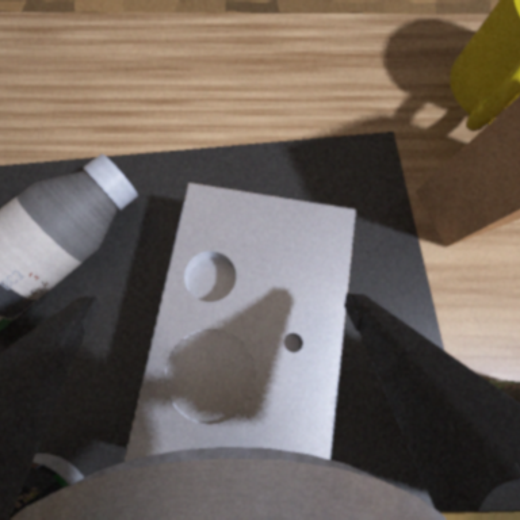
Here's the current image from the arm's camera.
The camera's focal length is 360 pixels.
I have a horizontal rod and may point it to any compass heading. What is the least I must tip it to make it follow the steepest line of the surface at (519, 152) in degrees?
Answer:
90°
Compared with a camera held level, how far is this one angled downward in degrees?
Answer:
75°
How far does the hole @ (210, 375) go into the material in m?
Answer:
0.003 meters
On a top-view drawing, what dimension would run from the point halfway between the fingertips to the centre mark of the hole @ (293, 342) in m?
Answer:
0.035 meters
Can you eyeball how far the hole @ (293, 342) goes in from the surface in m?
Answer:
0.012 meters
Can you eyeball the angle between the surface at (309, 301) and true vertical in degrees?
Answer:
90°
